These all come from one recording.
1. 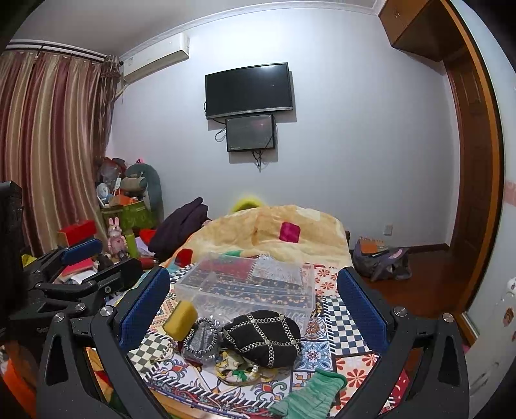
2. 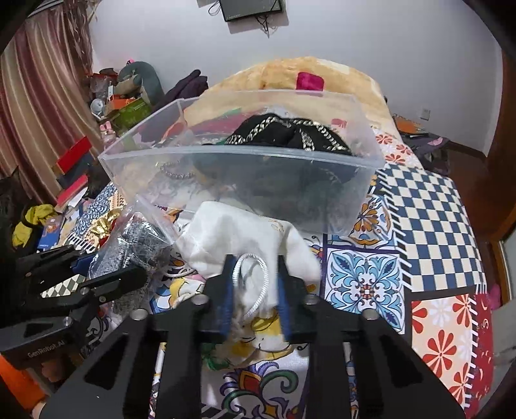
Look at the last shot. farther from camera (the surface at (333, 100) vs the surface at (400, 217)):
The surface at (333, 100)
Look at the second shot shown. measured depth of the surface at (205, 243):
117 millimetres
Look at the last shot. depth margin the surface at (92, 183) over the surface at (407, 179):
411 millimetres
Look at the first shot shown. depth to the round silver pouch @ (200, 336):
259 millimetres
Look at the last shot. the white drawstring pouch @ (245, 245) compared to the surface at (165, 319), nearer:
The surface at (165, 319)
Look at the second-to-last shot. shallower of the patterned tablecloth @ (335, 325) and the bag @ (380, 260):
The patterned tablecloth
